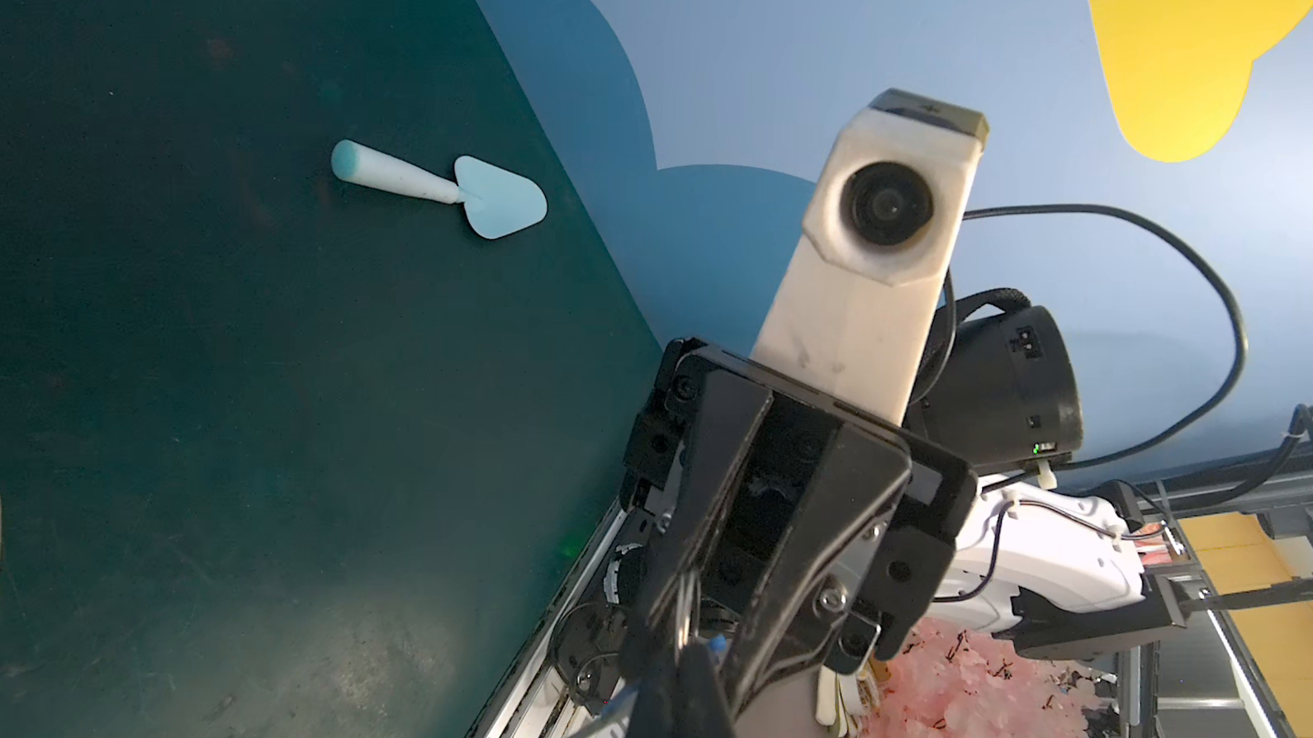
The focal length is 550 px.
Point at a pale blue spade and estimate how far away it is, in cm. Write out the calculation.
Location: (502, 201)
Endpoints: (338, 143), (539, 220)
Size in the image = √((539 − 338)² + (220 − 143)²) = 215 px
Actual size ≈ 18.0 cm
Depth = focal length × actual size / size in the image = 550 × 18.0 / 215 = 46.0 cm
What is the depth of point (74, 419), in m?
0.253
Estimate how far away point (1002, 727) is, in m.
0.807
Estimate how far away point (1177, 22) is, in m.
0.451
